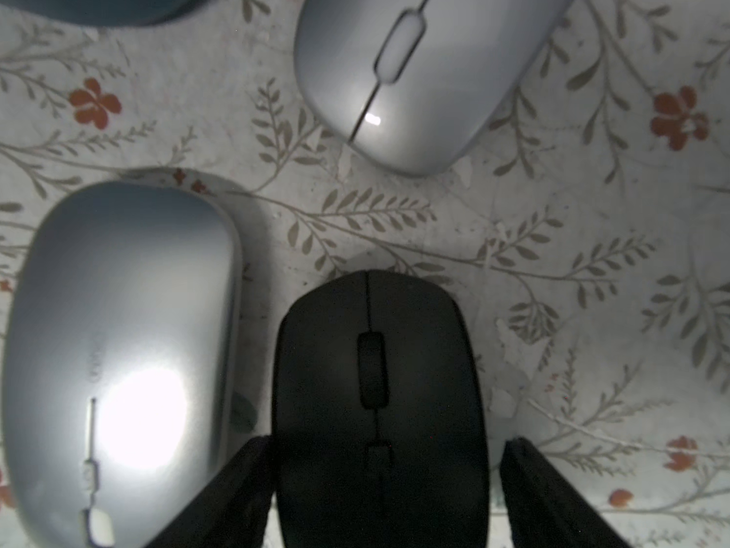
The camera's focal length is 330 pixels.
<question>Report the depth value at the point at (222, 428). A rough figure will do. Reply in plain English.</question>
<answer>It's roughly 10 centimetres from the lens.</answer>
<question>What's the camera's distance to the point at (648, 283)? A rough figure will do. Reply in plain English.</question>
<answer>10 centimetres.</answer>
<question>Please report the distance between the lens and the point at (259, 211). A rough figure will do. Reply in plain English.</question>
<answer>Estimated at 11 centimetres.</answer>
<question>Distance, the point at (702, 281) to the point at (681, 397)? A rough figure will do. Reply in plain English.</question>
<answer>Around 4 centimetres.</answer>
